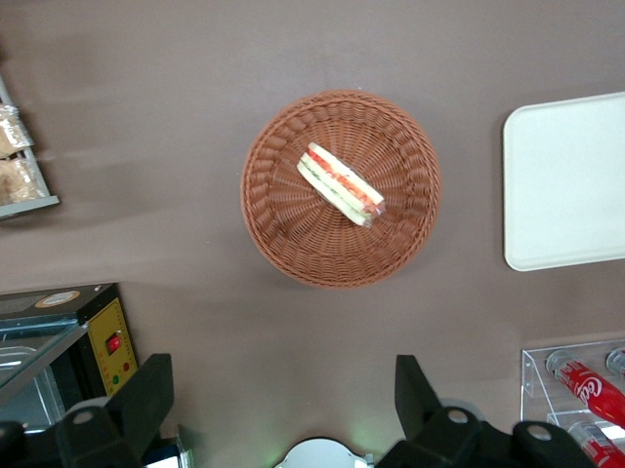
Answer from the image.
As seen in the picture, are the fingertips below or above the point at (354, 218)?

Below

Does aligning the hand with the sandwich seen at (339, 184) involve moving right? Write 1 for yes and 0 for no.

1

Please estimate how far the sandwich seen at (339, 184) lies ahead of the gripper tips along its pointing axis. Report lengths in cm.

Around 36.3 cm

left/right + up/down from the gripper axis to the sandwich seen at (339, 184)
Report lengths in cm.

Right 4.7 cm, up 6.7 cm

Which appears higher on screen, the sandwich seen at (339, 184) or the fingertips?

The sandwich seen at (339, 184)

